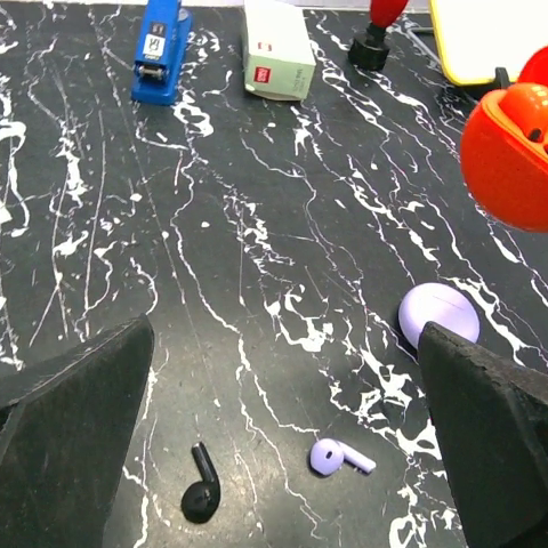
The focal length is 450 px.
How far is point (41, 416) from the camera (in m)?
0.085
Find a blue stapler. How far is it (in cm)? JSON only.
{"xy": [162, 40], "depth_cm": 33.6}
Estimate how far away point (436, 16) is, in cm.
42.0
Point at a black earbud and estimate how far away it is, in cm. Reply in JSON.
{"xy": [201, 489], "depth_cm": 19.1}
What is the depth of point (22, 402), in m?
0.081
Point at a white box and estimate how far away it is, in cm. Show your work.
Position in the image: (279, 51)
Endpoints: (243, 50), (312, 50)
Apparent size = 312 - 243 = 69 px
Physical size ~ 5.8 cm
Distance from the camera = focal length * physical size / apparent size = 450 * 5.8 / 69 = 37.8 cm
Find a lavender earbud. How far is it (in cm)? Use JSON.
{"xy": [335, 459], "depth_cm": 21.1}
